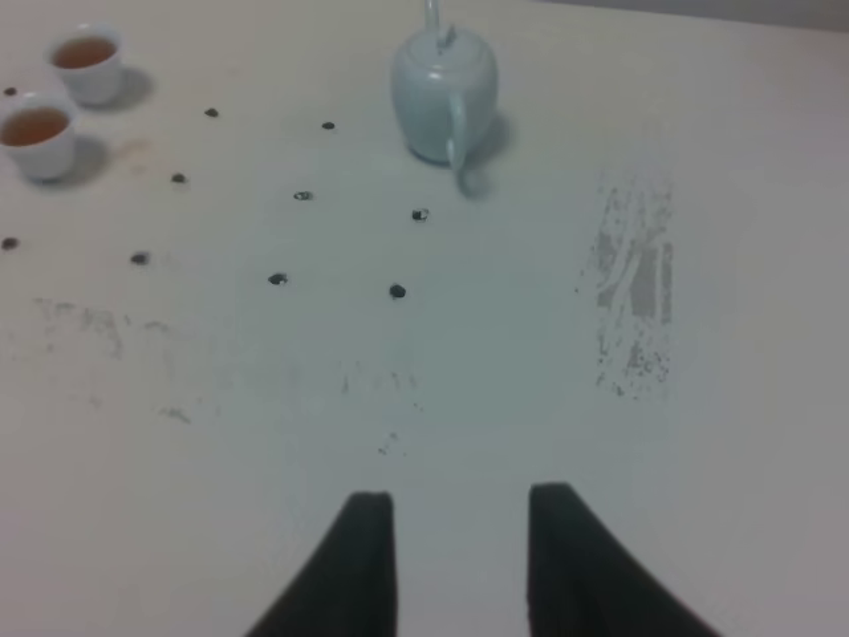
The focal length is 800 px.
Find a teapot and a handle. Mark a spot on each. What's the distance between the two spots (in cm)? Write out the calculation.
Teapot: at (443, 67), depth ≈ 49.1 cm
Handle: at (458, 145), depth ≈ 50.5 cm
Gap in the image plane ≈ 4.5 cm
Depth gap = 50.5 − 49.1 = 1.4 cm
Total distance = √(gap in the image plane² + depth gap²) = √(4.5² + 1.4²) = 4.7 cm
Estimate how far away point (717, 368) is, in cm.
42.8
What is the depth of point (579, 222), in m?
0.505
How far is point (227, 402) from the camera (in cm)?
42.0
